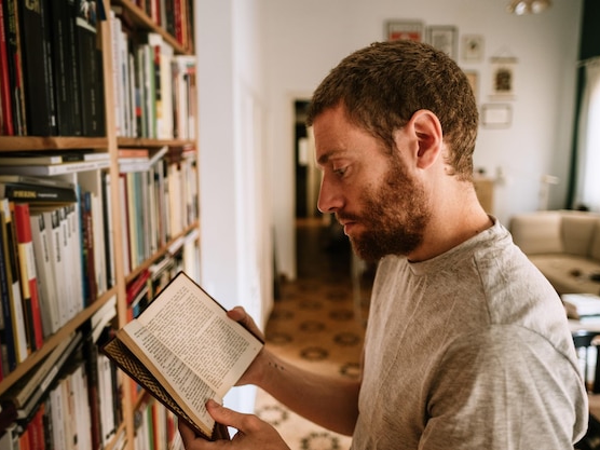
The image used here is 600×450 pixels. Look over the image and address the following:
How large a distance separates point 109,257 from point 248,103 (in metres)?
2.06

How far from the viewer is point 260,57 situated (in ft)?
13.1

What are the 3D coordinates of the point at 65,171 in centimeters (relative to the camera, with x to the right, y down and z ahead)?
(-45, -10, 89)

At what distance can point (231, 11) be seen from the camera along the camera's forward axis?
2063 mm

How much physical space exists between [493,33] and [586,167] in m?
1.84

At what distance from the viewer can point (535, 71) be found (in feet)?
17.1

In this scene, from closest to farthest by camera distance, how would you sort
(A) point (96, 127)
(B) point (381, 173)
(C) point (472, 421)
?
(C) point (472, 421) < (B) point (381, 173) < (A) point (96, 127)

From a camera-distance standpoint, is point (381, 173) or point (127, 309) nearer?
point (381, 173)

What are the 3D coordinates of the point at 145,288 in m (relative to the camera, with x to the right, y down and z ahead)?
(-0.46, 0.19, 1.36)

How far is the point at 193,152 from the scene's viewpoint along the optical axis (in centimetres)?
203

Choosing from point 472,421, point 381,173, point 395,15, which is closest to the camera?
point 472,421

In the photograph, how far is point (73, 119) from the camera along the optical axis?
906 millimetres

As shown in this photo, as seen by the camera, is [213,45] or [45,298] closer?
[45,298]

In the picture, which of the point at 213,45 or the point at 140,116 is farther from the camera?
the point at 213,45

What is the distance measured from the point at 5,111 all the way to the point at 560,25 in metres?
6.03

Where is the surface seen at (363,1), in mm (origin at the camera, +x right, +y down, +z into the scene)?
(709, -2503, 5064)

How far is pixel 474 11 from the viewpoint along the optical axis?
5082 mm

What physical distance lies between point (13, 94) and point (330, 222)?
5.94 meters

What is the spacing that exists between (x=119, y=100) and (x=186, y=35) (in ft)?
2.81

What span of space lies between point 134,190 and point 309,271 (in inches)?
174

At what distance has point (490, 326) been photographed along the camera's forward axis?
1.94 ft

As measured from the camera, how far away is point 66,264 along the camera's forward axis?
0.88 meters

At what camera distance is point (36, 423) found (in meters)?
0.79
